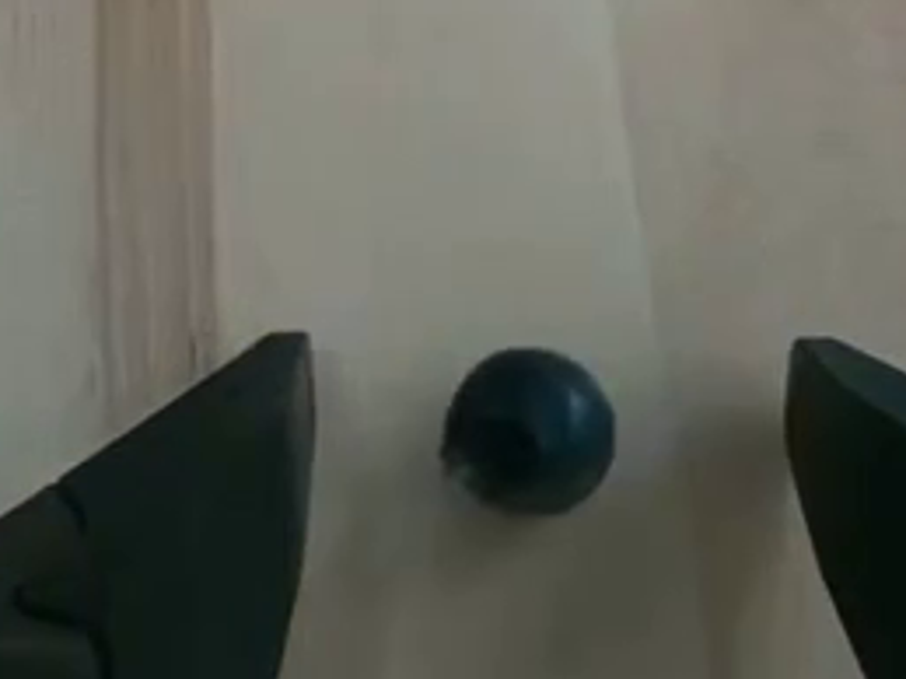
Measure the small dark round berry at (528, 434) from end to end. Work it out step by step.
Physical span ≈ 1.6 cm
Edges: (528, 348), (528, 516)
Apparent span = 516 - 348 = 168 px
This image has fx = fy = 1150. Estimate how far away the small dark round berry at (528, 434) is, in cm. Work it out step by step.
Distance from the camera = focal length · physical span / apparent span = 1150 · 1.6 / 168 = 11.0 cm
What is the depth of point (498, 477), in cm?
10.6
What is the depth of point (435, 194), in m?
0.120
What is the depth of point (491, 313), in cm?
11.6
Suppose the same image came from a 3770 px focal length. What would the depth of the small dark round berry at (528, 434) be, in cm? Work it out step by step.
Distance from the camera = focal length · physical span / apparent span = 3770 · 1.6 / 168 = 35.9 cm
